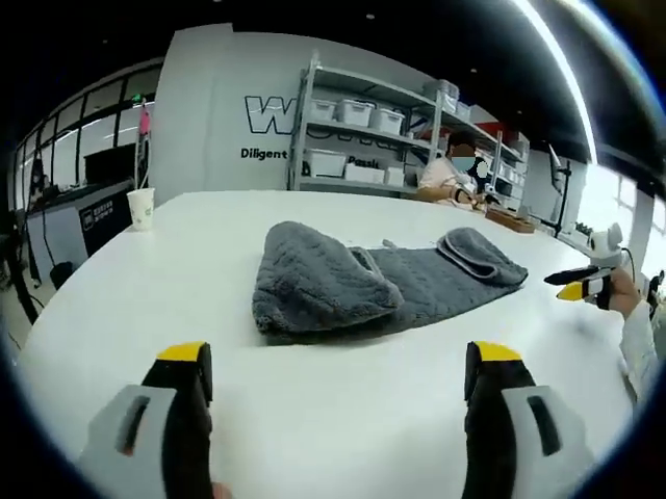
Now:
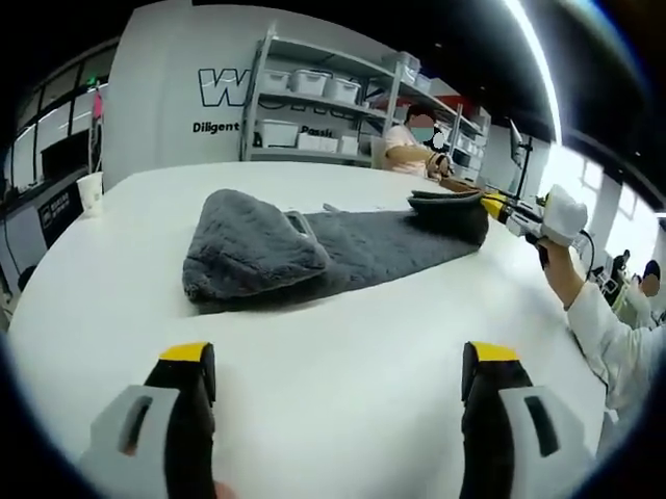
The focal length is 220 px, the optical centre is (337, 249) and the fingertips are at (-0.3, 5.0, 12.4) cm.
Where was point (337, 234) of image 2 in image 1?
[400, 271]
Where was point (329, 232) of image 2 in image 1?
[392, 269]
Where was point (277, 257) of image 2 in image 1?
[351, 294]
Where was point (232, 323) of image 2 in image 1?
[302, 356]
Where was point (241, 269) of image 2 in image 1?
[319, 306]
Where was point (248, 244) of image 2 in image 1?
[321, 280]
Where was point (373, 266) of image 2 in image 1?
[436, 304]
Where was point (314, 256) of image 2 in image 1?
[388, 295]
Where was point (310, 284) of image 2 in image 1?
[379, 320]
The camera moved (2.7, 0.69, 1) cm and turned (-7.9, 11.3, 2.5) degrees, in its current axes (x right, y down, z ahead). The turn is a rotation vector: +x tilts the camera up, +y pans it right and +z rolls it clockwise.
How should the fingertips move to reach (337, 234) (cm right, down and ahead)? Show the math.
Same point in image 1: (400, 271)
Lens distortion: too large to triangulate
Estimated depth: about 28.9 cm
Right of the camera = (x - centre x) * depth / focal length = (337 - 337) * 28.9 / 220 = 0.0 cm
Down from the camera = (y - centre y) * depth / focal length = (234 - 249) * 28.9 / 220 = -2.0 cm
From the fingertips = (right, down, depth) - fingertips = (0.0, -2.0, 28.9) - (-0.3, 5.0, 12.4) = (0.3, -7.0, 16.5) cm
Between the fingers? no
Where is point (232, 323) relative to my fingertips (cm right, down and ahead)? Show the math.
Same point in image 1: (302, 356)
Lens distortion: too large to triangulate
Estimated depth: about 15.1 cm
Right of the camera: about -8.2 cm
Down from the camera: about 5.8 cm
From the fingertips = (right, down, depth) - fingertips = (-8.2, 5.8, 15.1) - (-0.3, 5.0, 12.4) = (-7.9, 0.8, 2.7) cm
Between the fingers? no
